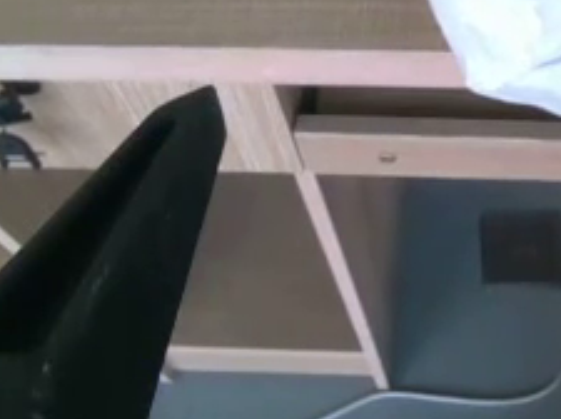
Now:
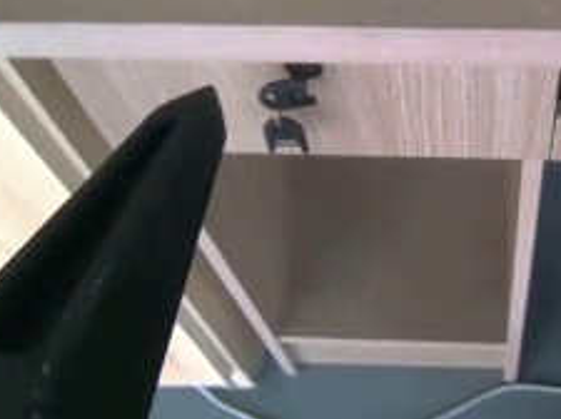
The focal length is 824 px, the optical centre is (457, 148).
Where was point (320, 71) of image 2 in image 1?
[38, 87]
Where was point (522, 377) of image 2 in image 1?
[394, 385]
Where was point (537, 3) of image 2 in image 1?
[222, 20]
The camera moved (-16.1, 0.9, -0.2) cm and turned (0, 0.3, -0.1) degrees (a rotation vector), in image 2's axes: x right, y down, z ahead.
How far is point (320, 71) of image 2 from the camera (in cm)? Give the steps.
In image 1: (38, 87)
Lens distortion: small
Corrected for the turn = (38, 87) rotated by (0, -0.3, 0.1) degrees = (33, 86)
Parallax in x = 33 - 320 = -287 px
Pixels from centre = 33 - 457 = -424 px
Depth = (focal length * move right - pixels from centre * move ahead) / parallax = (824 * (-16.1) - (-424) * (-0.2)) / (-287) = (-13266.4 - 84.8) / (-287) = -13351.2 / (-287) = 46.5 cm
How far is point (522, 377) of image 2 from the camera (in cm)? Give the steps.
In image 1: (394, 385)
Lens distortion: small
Corrected for the turn = (394, 385) rotated by (0, -0.3, 0.1) degrees = (389, 385)
Parallax in x = 389 - 522 = -133 px
Pixels from centre = 389 - 457 = -68 px
Depth = (focal length * move right - pixels from centre * move ahead) / parallax = (824 * (-16.1) - (-68) * (-0.2)) / (-133) = (-13266.4 - 13.6) / (-133) = -13280 / (-133) = 99.8 cm
